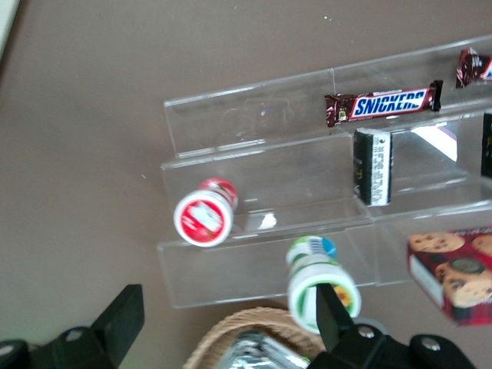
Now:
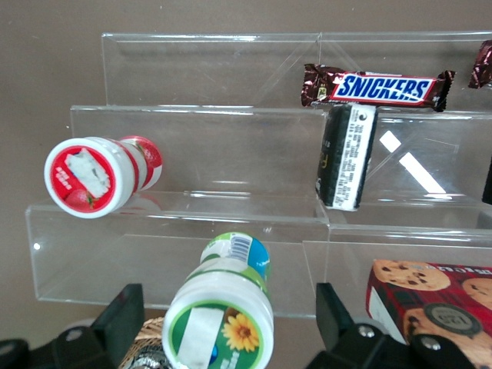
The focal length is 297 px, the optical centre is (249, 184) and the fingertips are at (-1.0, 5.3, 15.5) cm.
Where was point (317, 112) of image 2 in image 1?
[344, 135]
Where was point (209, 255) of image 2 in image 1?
[297, 255]
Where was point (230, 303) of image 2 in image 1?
[330, 280]
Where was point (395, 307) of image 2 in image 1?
[428, 265]
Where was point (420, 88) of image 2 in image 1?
[418, 97]
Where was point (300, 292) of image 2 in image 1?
[360, 267]
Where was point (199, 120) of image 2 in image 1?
[256, 157]
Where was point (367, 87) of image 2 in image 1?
[376, 105]
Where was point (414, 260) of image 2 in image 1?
[437, 230]
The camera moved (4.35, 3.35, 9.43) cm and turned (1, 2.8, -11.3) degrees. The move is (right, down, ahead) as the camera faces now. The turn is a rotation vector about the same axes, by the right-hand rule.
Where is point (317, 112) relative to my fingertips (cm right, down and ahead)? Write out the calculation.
Match in image 1: (344, 135)
Lens distortion: small
Without the rotation = (344, 135) rotated by (-1, -2.8, 11.3) degrees = (335, 159)
Disparity in y = 159 − 112 = 47 px
Pixels from centre = 159 − 184 = -25 px
Depth = (focal length × move down − pixels from centre × move ahead) / disparity = (297 × 3.35 − (-25) × 9.43) / 47 = (994.95 − (-235.75)) / 47 = 1230.7 / 47 = 26.2 cm
Right of the camera = (x − centre x) × depth / focal length = (317 − 249) × 26.2 / 297 = 6.0 cm
Down from the camera = (y − centre y) × depth / focal length = (112 − 184) × 26.2 / 297 = -6.4 cm
Offset = (right, down, depth) − fingertips = (6.0, -6.4, 26.2) − (-1.0, 5.3, 15.5) = (7.0, -11.7, 10.7) cm
Would the fingertips close on that exact spot? no
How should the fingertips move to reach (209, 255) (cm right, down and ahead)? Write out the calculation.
Match in image 1: (297, 255)
Lens distortion: small
Without the rotation = (297, 255) rotated by (-1, -2.8, 11.3) degrees = (267, 267)
Disparity in x = 267 − 209 = 58 px
Pixels from centre = 267 − 249 = 18 px
Depth = (focal length × move right − pixels from centre × move ahead) / disparity = (297 × 4.35 − 18 × 9.43) / 58 = (1291.95 − 169.74) / 58 = 1122.21 / 58 = 19.3 cm
Right of the camera = (x − centre x) × depth / focal length = (209 − 249) × 19.3 / 297 = -2.6 cm
Down from the camera = (y − centre y) × depth / focal length = (255 − 184) × 19.3 / 297 = 4.6 cm
Offset = (right, down, depth) − fingertips = (-2.6, 4.6, 19.3) − (-1.0, 5.3, 15.5) = (-1.6, -0.7, 3.8) cm
Would the fingertips close on that exact spot? no
